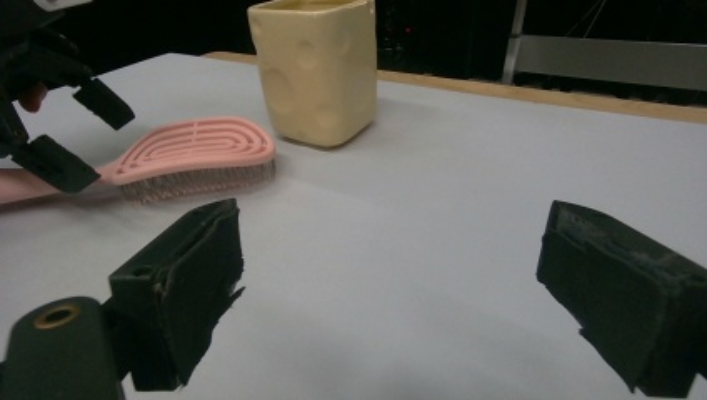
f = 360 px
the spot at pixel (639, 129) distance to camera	31.0 centimeters
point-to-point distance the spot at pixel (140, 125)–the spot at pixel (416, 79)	35.0 centimeters
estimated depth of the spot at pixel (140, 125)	38.6 centimeters
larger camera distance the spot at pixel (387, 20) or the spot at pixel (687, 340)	the spot at pixel (387, 20)
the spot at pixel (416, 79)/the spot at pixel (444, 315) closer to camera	the spot at pixel (444, 315)
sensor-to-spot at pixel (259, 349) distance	16.8 centimeters
